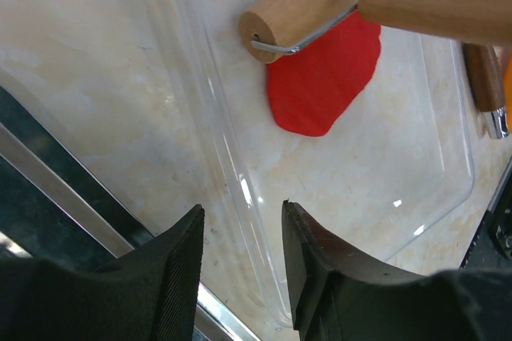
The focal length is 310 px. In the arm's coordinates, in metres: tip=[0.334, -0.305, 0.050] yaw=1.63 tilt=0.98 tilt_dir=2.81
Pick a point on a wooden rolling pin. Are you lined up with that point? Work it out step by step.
Wooden rolling pin: pixel (503, 23)
Going straight down, the gripper lands at: (217, 204)
Error right in the image ≈ 0.066 m
Error up in the image ≈ 0.075 m
Image right, in the arm's axes = (cos(yaw), sin(yaw)) = (cos(1.63), sin(1.63)) = (-0.059, 0.998)
Image up, in the arm's axes = (-sin(yaw), cos(yaw)) = (-0.998, -0.059)
Move = error right × image right + error up × image up = 0.066 × (-0.059, 0.998) + 0.075 × (-0.998, -0.059) = (-0.079, 0.061) m
Goal = tip + move = (0.334, -0.305) + (-0.079, 0.061) = (0.255, -0.244) m
Distance to move = √((-0.079)² + 0.061²) = 0.100 m
Lined up (within 0.02 m)? 0.100 ≥ 0.02, so no
